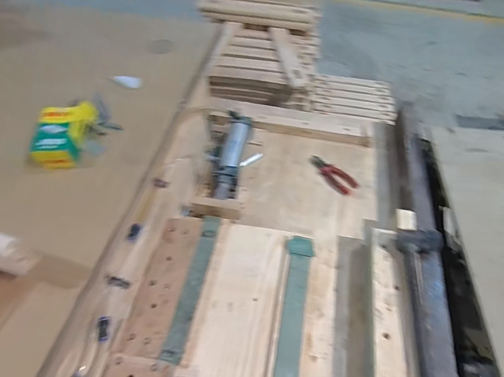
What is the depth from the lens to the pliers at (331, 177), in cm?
88.0
